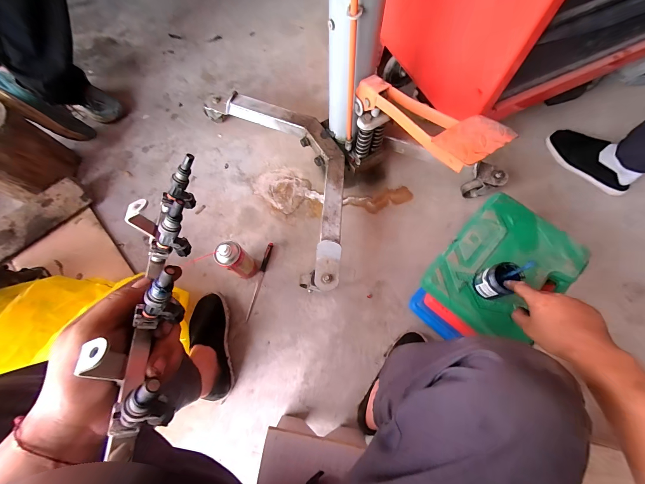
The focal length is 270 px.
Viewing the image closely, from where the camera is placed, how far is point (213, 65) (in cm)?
106.1

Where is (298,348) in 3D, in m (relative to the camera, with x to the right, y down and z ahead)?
(-0.064, 0.280, 0.719)

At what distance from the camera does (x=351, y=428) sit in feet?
2.103

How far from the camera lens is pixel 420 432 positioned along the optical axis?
11.06 inches

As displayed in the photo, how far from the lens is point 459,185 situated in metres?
0.848

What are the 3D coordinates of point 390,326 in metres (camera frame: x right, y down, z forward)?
(0.181, 0.225, 0.733)

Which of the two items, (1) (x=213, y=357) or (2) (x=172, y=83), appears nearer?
(1) (x=213, y=357)

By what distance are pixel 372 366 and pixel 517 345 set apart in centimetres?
49.0

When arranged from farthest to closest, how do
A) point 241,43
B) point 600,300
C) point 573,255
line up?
point 241,43
point 600,300
point 573,255

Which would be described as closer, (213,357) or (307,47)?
(213,357)

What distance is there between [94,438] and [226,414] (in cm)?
54.1

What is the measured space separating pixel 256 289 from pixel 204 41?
1.047 m

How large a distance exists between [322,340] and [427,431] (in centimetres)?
46.4

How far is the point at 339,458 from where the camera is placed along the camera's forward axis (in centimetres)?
47.5

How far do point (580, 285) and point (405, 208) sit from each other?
528mm

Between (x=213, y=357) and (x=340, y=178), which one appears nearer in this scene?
(x=213, y=357)

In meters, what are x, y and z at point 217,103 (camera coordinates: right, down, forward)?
(-0.371, -0.491, 0.970)

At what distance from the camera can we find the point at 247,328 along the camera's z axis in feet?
2.417

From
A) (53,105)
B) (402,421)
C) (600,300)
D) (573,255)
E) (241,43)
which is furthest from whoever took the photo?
(241,43)

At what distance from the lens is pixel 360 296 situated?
2.517 ft

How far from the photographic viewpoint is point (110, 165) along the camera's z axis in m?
0.931

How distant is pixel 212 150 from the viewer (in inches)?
35.66

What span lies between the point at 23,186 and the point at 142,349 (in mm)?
966
